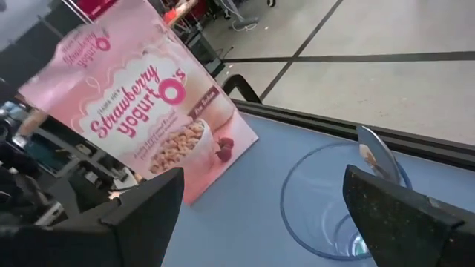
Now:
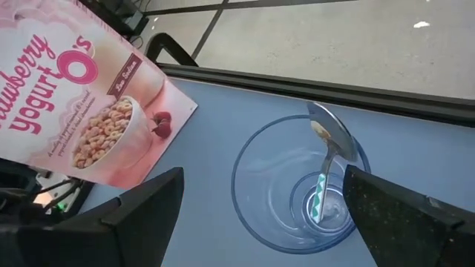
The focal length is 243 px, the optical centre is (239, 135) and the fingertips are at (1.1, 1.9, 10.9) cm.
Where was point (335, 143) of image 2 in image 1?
[379, 168]
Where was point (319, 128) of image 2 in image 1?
[365, 152]
